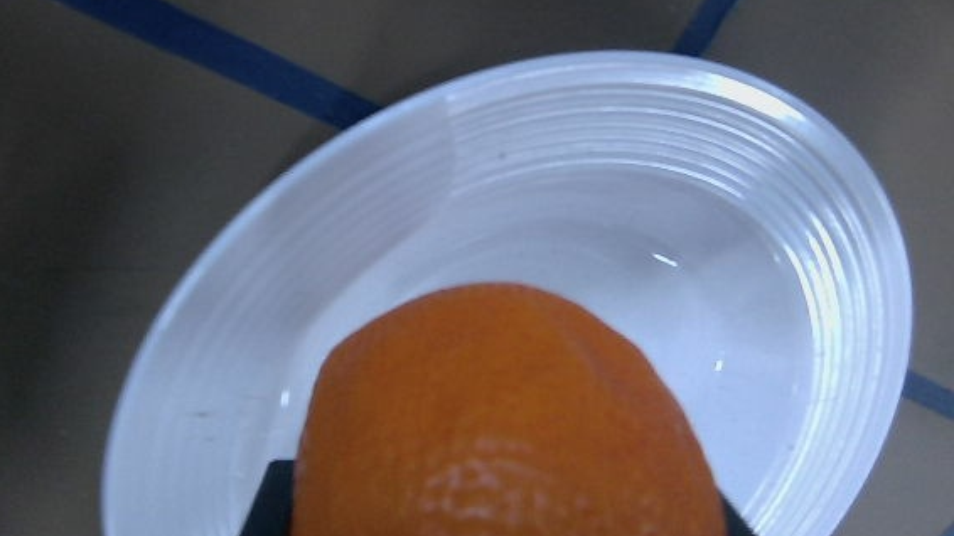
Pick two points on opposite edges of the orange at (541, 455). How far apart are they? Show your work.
Actual size ≈ 6.6 cm
Endpoints: (297, 455), (703, 455)
Size in pixels = 703 - 297 = 406 px
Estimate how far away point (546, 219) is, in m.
0.199
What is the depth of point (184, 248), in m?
0.188
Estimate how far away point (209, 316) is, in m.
0.172
